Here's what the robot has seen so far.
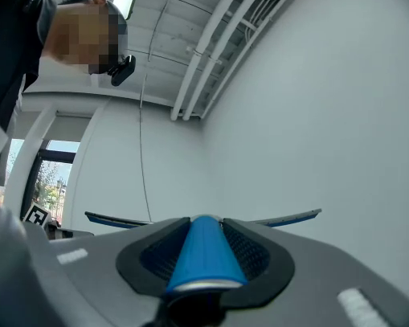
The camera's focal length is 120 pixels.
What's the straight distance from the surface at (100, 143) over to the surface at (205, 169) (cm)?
They're about 125.3 cm apart.

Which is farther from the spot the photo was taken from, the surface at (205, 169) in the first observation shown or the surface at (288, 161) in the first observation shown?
The surface at (205, 169) in the first observation shown, it's more distant.

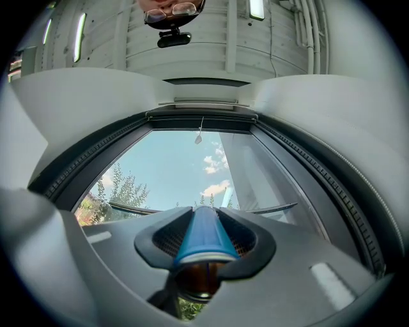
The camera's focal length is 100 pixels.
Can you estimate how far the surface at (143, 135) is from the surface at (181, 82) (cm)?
Estimated: 104.4 cm.

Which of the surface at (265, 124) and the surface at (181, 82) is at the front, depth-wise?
The surface at (265, 124) is nearer.

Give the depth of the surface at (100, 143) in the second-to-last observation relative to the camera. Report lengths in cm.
Roughly 105.6 cm from the viewpoint.

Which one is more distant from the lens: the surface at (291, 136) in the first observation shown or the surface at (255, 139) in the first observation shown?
The surface at (255, 139) in the first observation shown is further.

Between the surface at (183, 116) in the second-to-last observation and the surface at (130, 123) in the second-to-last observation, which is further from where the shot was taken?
The more distant is the surface at (183, 116) in the second-to-last observation.

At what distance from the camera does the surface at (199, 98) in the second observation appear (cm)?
Its depth is about 104.4 cm.

